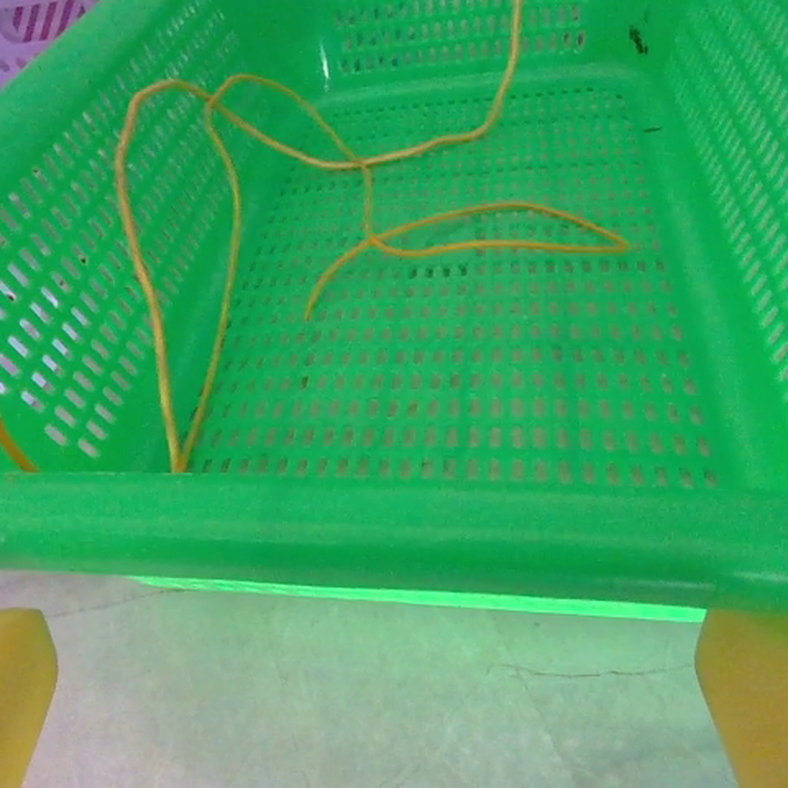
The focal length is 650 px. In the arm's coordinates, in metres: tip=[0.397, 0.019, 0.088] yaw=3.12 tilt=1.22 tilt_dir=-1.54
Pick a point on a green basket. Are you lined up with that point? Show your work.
Green basket: at (657, 422)
Where the gripper would land, going straight down: (422, 774)
Gap right in the picture ≈ 0.077 m
Gap up in the picture ≈ 0.089 m
Picture right, in the arm's axes = (cos(yaw), sin(yaw)) = (cos(3.12), sin(3.12)) = (-1.000, 0.022)
Picture up, in the arm's axes = (-sin(yaw), cos(yaw)) = (-0.022, -1.000)
Move = gap right · picture right + gap up · picture up = 0.077 · (-1.000, 0.022) + 0.089 · (-0.022, -1.000) = (-0.079, -0.087) m
New position = tip + move = (0.397, 0.019) + (-0.079, -0.087) = (0.318, -0.068) m
Distance to move = √((-0.079)² + (-0.087)²) = 0.118 m
Lined up (within 0.02 m)? 0.118 ≥ 0.02, so no
